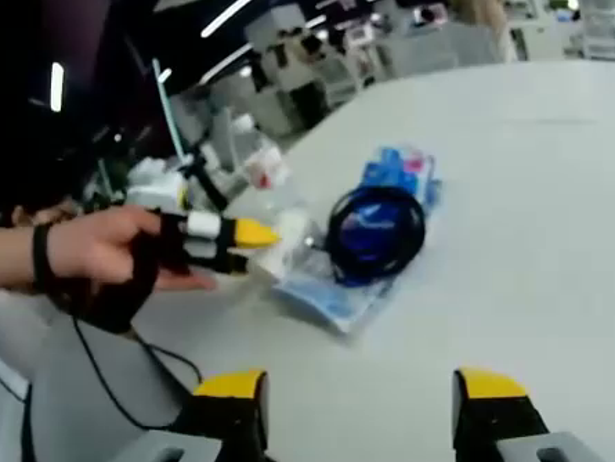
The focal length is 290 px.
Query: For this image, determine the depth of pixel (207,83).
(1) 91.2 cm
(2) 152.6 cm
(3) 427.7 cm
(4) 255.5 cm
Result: (3)
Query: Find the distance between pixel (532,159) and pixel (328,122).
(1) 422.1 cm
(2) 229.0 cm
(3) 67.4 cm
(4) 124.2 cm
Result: (3)
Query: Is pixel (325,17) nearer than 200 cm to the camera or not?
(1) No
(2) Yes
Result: (1)
